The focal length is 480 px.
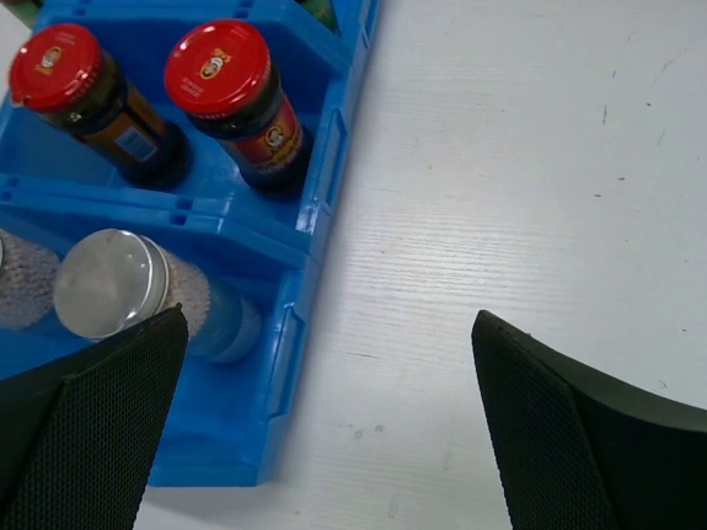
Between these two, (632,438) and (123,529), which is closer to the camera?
(632,438)

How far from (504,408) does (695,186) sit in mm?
326

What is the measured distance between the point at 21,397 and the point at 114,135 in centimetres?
31.9

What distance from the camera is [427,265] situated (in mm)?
370

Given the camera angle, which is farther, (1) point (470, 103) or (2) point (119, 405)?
(1) point (470, 103)

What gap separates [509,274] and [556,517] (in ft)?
0.92

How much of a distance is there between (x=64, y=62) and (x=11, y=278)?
0.14 m

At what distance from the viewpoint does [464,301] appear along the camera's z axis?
0.36 meters

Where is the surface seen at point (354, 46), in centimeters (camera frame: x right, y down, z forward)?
(0.1, -17.0, 37.2)

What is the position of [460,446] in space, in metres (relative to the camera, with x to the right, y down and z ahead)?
(0.073, 0.125, 0.329)

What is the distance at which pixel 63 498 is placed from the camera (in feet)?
0.28

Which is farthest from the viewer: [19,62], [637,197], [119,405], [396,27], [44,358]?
[396,27]

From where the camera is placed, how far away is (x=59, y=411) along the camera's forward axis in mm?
84

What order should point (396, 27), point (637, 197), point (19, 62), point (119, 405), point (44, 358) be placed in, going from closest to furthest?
point (119, 405) < point (19, 62) < point (637, 197) < point (44, 358) < point (396, 27)

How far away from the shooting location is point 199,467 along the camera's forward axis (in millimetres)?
268

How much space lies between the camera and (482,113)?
0.40m

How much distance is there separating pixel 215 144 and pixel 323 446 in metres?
0.28

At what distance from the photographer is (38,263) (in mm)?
299

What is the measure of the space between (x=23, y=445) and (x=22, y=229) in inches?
13.62

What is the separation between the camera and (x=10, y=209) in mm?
329

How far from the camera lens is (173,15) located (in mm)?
339

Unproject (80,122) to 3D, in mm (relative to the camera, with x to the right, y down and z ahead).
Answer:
(-187, -98, 325)

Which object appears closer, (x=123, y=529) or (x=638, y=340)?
(x=123, y=529)
